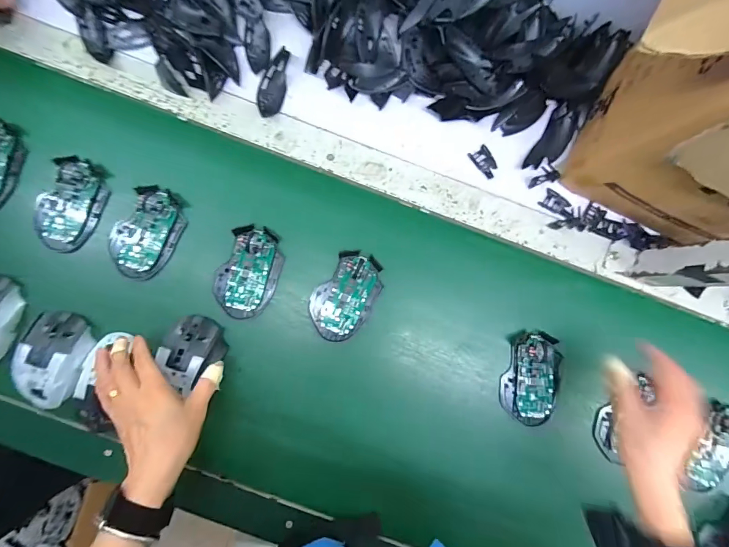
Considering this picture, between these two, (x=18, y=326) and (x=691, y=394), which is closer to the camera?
(x=691, y=394)

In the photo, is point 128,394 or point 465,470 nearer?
point 128,394

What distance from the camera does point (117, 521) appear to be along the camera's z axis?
322mm

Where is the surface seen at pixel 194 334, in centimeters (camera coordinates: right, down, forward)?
(-20.6, 7.4, 45.2)

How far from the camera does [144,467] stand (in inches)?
13.53

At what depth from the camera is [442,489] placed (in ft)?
1.688

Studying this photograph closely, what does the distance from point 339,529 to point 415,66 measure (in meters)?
0.586

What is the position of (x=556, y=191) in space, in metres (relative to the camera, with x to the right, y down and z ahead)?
(0.250, -0.107, 0.488)

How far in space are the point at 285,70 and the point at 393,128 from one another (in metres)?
0.157

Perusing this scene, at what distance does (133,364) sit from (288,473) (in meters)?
0.230

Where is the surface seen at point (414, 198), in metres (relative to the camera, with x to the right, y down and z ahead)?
(0.065, -0.097, 0.484)

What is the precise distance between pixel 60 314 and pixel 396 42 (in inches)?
21.07

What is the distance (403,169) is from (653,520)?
438mm

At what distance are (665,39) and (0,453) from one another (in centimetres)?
92.1

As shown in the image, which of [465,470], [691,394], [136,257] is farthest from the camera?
[465,470]

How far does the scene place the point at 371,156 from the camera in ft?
1.600

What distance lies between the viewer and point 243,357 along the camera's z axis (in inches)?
18.42

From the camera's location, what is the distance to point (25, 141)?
0.468 meters

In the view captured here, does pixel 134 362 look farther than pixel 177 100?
No

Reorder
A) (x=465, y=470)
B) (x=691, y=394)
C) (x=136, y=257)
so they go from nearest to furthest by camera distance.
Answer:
(x=691, y=394) < (x=136, y=257) < (x=465, y=470)

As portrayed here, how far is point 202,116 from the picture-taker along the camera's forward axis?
0.481 metres

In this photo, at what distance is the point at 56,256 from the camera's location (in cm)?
47.4

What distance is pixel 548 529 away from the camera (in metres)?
0.482
